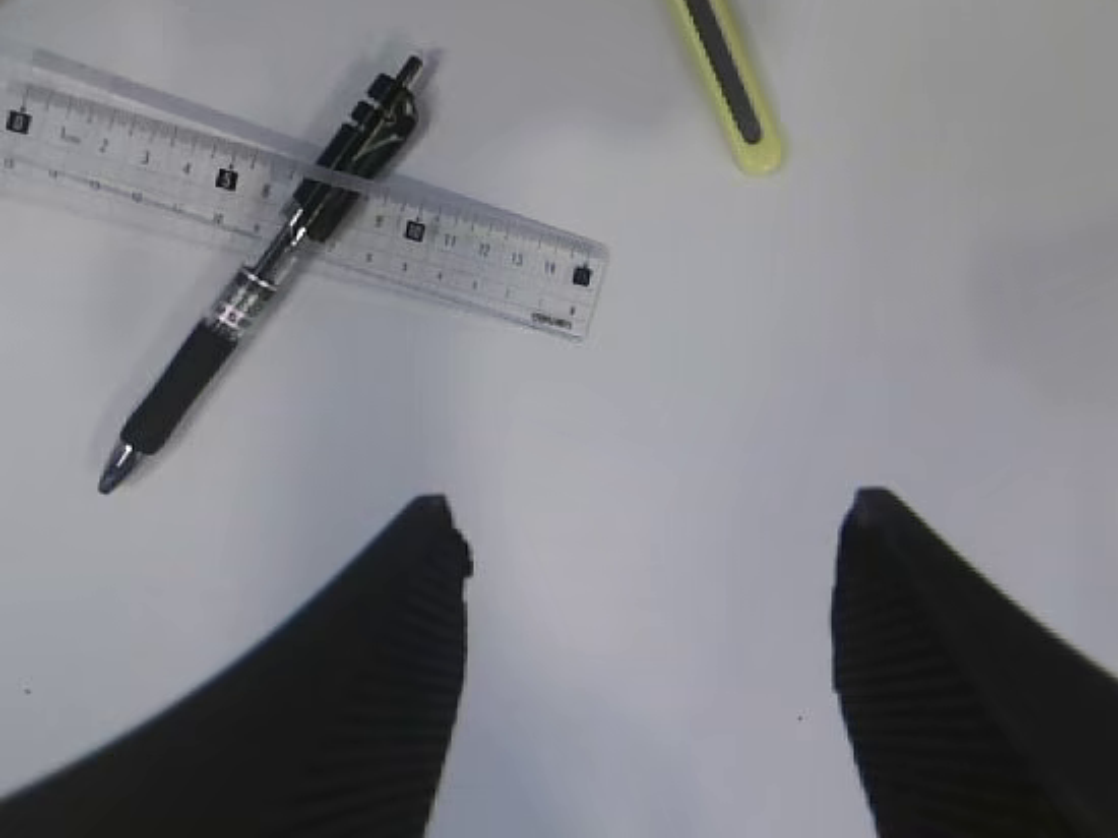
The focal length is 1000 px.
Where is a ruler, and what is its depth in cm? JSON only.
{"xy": [305, 200], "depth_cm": 27.4}
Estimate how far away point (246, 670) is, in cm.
7.9
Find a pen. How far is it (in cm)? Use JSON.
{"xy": [267, 271], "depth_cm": 27.6}
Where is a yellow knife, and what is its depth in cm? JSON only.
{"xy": [702, 25], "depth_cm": 28.9}
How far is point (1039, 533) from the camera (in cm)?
32.4
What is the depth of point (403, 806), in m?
0.09
